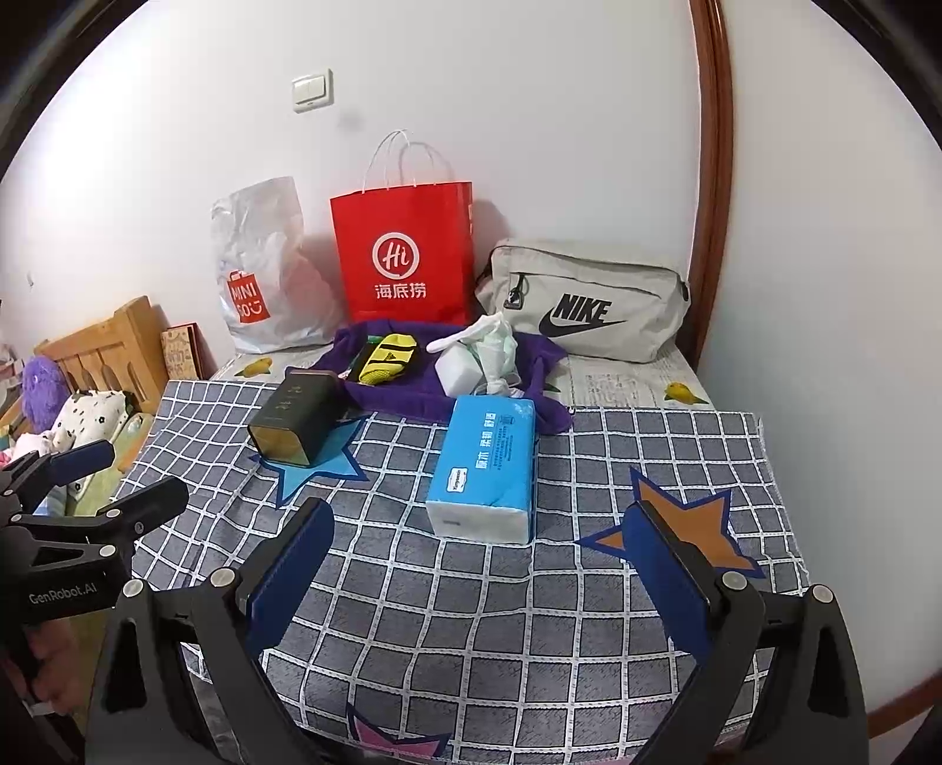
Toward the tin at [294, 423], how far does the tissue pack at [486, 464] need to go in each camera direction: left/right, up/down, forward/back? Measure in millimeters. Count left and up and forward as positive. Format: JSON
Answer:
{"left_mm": 215, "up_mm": 32, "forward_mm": 49}
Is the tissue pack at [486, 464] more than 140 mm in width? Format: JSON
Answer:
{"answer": false}
